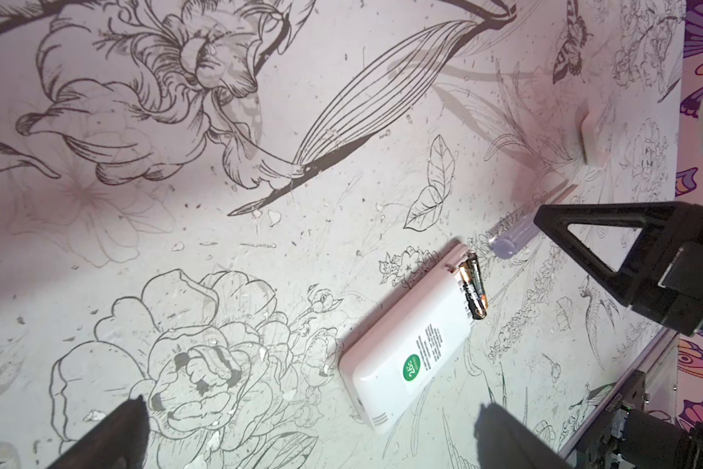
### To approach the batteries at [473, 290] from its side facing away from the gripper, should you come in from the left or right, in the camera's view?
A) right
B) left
A

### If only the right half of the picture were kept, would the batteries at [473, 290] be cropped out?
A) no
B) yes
A

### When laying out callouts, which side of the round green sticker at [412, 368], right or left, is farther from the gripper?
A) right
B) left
A

